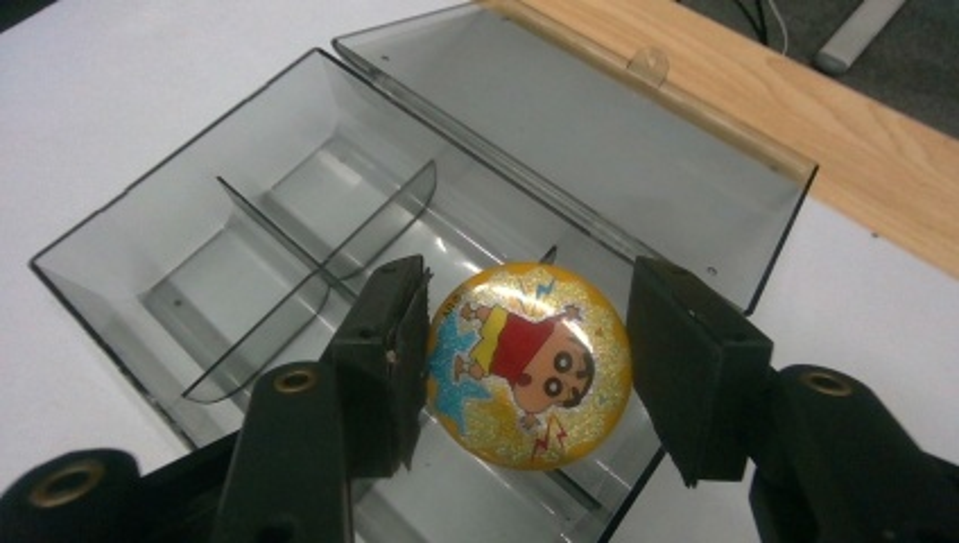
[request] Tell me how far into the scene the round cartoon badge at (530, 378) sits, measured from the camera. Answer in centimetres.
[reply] Its depth is about 8.2 centimetres.
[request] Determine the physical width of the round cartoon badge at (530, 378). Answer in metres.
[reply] It measures about 0.035 metres.
